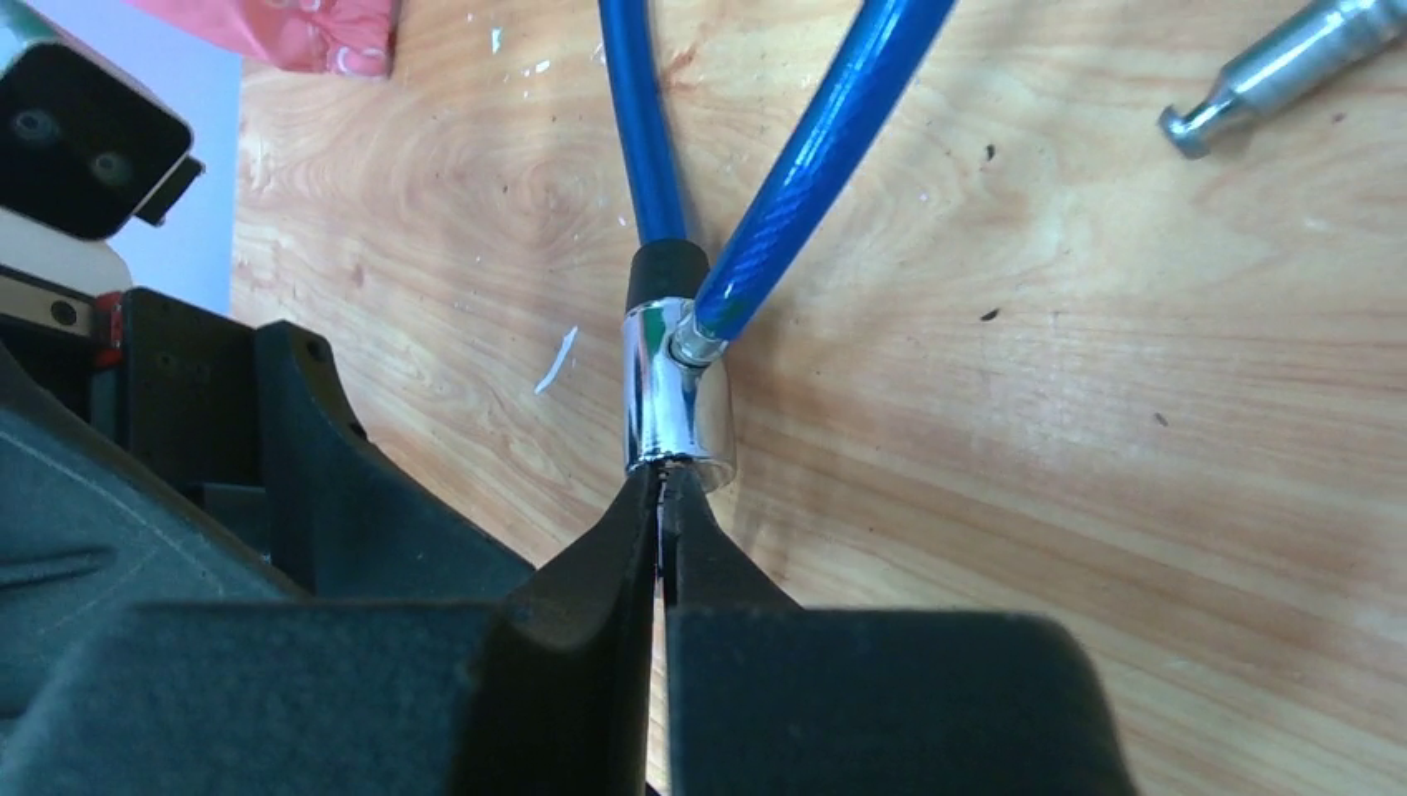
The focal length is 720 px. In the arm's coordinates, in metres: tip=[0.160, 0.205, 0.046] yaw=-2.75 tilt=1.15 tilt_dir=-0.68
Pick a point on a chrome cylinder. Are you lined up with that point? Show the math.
Chrome cylinder: pixel (676, 393)
Where the gripper would land if lowered vertically: (780, 480)
Error right in the picture ~ -0.001 m
Error up in the picture ~ 0.020 m
Picture right, in the arm's axes = (cos(yaw), sin(yaw)) = (cos(-2.75), sin(-2.75)) = (-0.924, -0.382)
Picture up, in the arm's axes = (-sin(yaw), cos(yaw)) = (0.382, -0.924)
Move = error right * picture right + error up * picture up = -0.001 * (-0.924, -0.382) + 0.020 * (0.382, -0.924) = (0.009, -0.018) m
Target = tip + move = (0.160, 0.205) + (0.009, -0.018) = (0.169, 0.187) m
Length of the move = sqrt(0.009**2 + (-0.018)**2) = 0.02012 m
Lined up (within 0.02 m)? 0.02012 >= 0.02, so no
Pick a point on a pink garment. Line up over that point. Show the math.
Pink garment: pixel (306, 33)
Where the gripper would land if lowered vertically: (780, 480)
Error right in the picture ~ -0.248 m
Error up in the picture ~ 0.200 m
Picture right, in the arm's axes = (cos(yaw), sin(yaw)) = (cos(-2.75), sin(-2.75)) = (-0.924, -0.382)
Picture up, in the arm's axes = (-sin(yaw), cos(yaw)) = (0.382, -0.924)
Move = error right * picture right + error up * picture up = -0.248 * (-0.924, -0.382) + 0.200 * (0.382, -0.924) = (0.306, -0.090) m
Target = tip + move = (0.160, 0.205) + (0.306, -0.090) = (0.466, 0.115) m
Length of the move = sqrt(0.306**2 + (-0.090)**2) = 0.319 m
Already lined up (within 0.02 m)? 0.319 >= 0.02, so no
